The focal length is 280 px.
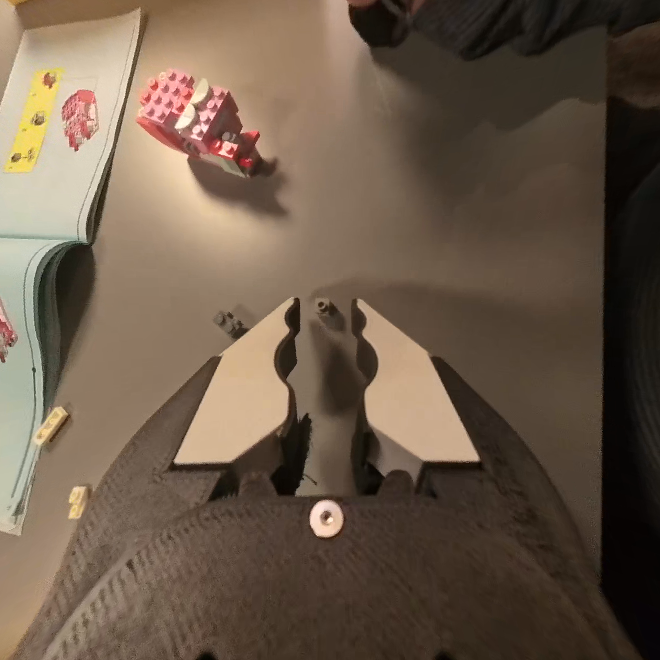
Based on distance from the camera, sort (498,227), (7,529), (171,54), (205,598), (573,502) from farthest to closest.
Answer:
(171,54) > (7,529) > (498,227) > (573,502) > (205,598)

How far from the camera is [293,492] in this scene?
146 mm

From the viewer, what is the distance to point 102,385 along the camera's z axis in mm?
176

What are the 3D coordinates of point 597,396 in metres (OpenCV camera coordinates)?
(0.125, 0.031, 0.129)

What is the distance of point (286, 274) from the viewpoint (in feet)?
0.547

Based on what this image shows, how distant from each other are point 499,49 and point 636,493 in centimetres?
27.7

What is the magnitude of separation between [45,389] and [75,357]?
0.089 ft

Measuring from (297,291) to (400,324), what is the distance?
0.204 feet

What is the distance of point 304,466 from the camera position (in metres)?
0.148

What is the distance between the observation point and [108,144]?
8.08 inches

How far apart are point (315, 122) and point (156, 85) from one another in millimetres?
91

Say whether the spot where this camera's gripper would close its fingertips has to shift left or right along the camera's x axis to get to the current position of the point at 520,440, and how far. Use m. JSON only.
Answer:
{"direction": "right", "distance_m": 0.046}

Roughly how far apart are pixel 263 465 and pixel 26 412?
21.4 centimetres

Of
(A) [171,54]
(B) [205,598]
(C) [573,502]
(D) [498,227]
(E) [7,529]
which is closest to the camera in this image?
(B) [205,598]

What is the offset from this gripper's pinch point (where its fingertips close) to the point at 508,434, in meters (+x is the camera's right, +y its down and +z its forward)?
(0.045, 0.041, -0.083)

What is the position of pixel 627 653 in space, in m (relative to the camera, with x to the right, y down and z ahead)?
(0.043, 0.047, 0.040)

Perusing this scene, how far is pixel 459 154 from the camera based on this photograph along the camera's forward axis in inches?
6.29

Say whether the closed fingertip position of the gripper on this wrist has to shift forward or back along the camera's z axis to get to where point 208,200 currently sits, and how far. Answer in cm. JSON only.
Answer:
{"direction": "forward", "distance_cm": 3.2}

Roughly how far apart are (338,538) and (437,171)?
18.1 cm

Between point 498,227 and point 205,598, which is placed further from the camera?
point 498,227

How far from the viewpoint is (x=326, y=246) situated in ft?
0.541

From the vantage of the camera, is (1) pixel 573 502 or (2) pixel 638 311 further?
(2) pixel 638 311

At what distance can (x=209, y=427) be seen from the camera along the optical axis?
0.232ft

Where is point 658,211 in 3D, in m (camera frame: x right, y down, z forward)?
(0.187, -0.068, 0.158)

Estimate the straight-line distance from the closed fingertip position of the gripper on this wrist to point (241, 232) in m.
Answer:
0.077

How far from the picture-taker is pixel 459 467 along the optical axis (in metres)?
0.063

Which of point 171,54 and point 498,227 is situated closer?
point 498,227
